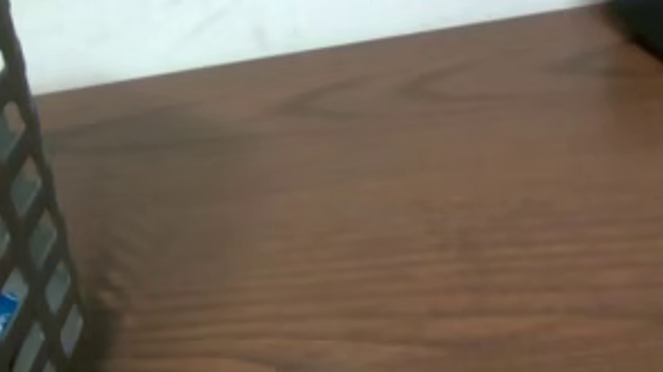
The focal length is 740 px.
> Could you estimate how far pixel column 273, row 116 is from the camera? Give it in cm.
52.4 cm
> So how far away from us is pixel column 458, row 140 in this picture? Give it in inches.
18.1 in
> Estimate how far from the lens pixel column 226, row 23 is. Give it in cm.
60.2 cm
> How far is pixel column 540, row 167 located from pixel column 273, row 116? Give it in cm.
19.3 cm
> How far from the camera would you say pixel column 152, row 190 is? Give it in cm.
46.6 cm
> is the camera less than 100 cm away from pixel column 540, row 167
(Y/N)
Y
